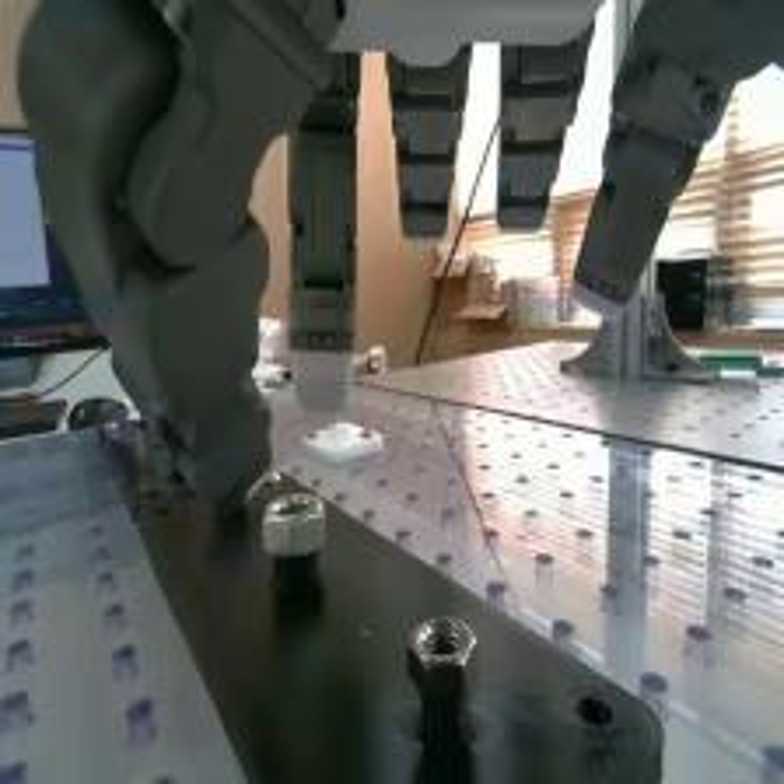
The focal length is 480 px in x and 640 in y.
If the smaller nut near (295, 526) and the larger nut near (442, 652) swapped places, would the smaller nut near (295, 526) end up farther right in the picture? yes
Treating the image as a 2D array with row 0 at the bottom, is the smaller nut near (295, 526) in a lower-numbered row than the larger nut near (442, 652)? no
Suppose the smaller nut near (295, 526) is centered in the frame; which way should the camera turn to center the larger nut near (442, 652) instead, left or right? right
